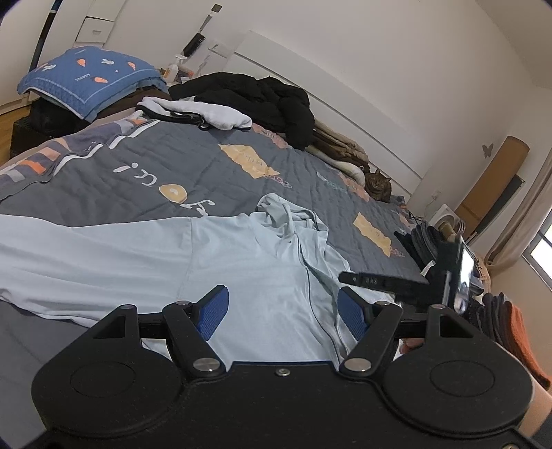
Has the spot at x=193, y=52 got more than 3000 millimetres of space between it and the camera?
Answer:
Nope.
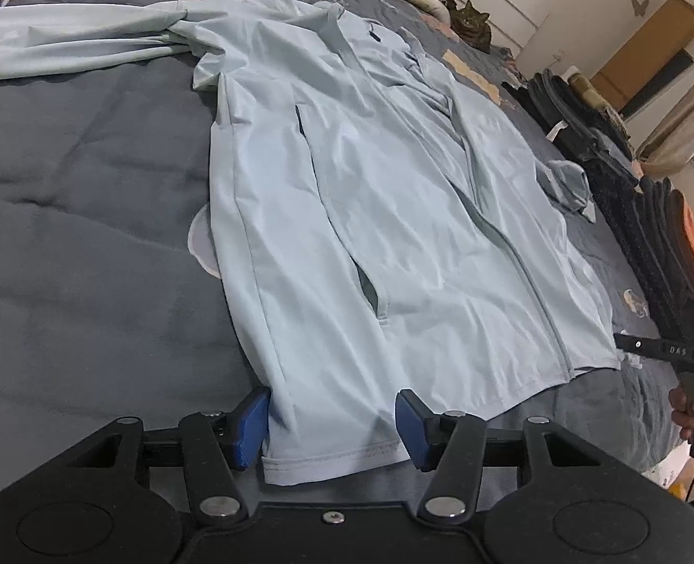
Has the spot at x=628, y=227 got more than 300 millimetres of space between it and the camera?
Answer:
Yep.
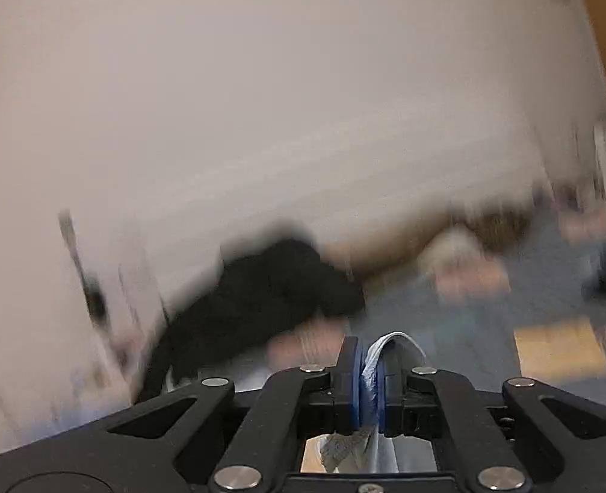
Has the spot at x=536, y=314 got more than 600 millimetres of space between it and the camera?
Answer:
Yep.
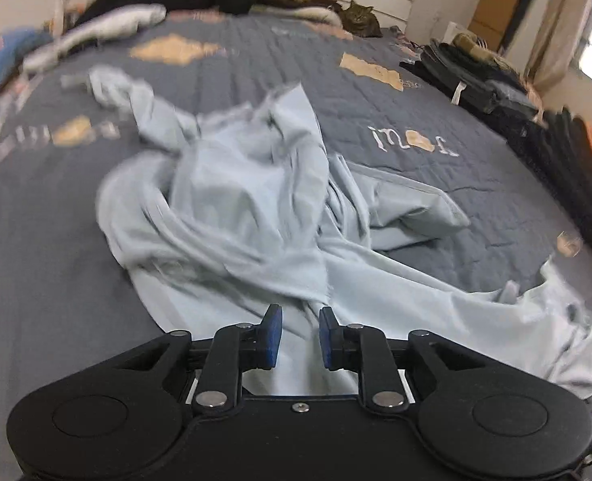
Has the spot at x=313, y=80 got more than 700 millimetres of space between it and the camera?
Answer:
Nope.
